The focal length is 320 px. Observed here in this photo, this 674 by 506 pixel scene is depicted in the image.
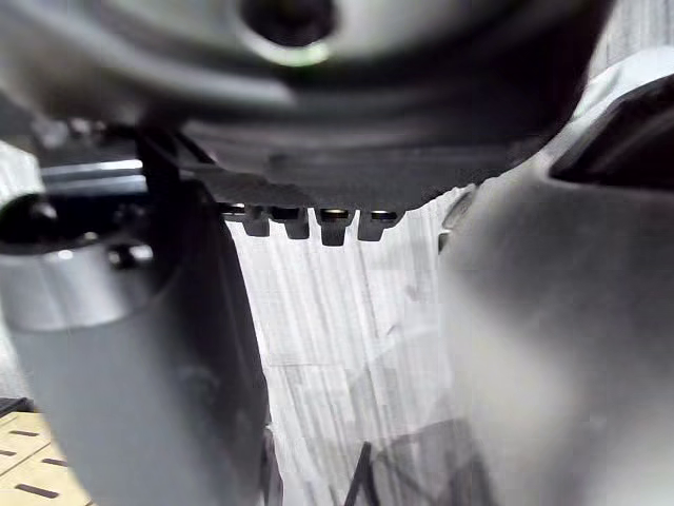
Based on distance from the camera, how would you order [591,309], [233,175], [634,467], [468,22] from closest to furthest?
[468,22], [233,175], [634,467], [591,309]

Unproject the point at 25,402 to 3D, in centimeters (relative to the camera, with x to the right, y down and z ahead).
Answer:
(-118.1, 54.0, 115.6)

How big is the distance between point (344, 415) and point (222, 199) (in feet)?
2.642

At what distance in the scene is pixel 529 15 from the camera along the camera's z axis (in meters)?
0.040

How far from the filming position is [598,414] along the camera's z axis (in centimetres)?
13.0

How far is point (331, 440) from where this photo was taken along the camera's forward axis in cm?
81.6

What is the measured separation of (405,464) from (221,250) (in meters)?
0.851

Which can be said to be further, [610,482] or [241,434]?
[610,482]

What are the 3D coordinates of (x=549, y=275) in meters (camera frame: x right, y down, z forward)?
(0.105, 0.010, 0.163)

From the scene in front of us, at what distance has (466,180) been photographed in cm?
6.4

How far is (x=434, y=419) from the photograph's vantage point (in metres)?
0.676

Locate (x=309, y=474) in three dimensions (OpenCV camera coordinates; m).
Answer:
(-0.095, 0.610, 0.891)

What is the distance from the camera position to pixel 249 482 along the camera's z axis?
2.84 inches

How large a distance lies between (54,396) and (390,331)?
25.27 inches

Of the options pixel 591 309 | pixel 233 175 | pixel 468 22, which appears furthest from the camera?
pixel 591 309

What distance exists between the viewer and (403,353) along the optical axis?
0.660 m

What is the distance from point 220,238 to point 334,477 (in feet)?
3.237

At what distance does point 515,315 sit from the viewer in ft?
0.568

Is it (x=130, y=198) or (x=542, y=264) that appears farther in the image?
(x=542, y=264)

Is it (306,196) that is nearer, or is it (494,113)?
(494,113)

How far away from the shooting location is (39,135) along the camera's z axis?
0.145 ft

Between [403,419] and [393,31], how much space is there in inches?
30.86
